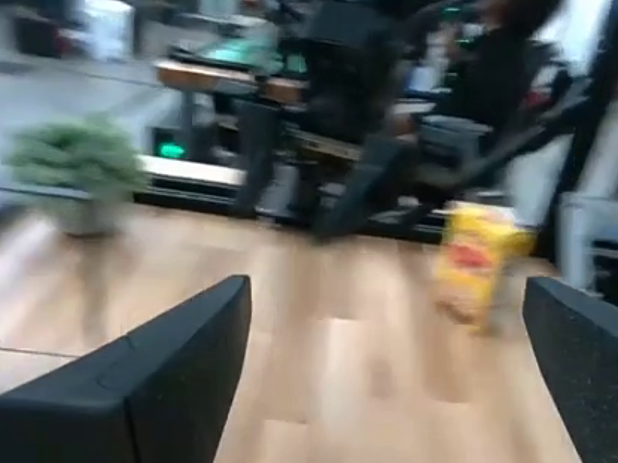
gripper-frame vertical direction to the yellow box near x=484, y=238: down
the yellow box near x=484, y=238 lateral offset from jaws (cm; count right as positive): 13.1
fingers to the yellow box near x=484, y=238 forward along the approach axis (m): 0.377
